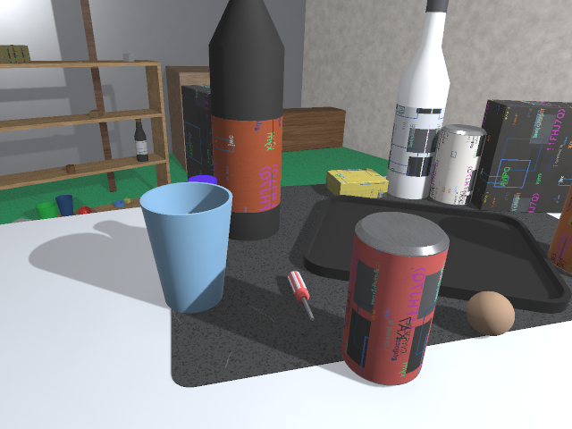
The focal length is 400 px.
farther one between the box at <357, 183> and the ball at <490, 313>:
box
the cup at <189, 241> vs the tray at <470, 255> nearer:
cup
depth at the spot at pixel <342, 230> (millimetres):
555
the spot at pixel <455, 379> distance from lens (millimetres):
321
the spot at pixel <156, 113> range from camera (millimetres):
2153
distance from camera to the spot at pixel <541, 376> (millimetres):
327
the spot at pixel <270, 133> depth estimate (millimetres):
477
